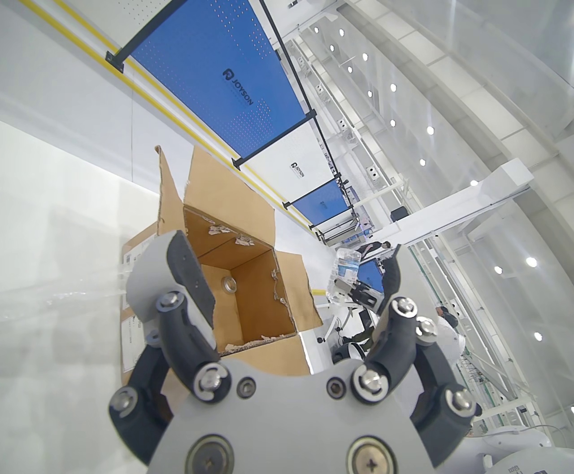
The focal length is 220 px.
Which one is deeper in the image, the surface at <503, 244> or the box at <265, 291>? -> The surface at <503, 244>
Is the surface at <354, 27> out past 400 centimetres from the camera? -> Yes
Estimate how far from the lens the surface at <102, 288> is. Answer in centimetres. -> 32.7 centimetres
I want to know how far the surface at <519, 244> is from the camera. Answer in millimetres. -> 4495 millimetres
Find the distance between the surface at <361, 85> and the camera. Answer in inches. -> 236.6 inches
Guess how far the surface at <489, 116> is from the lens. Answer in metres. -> 4.231 metres
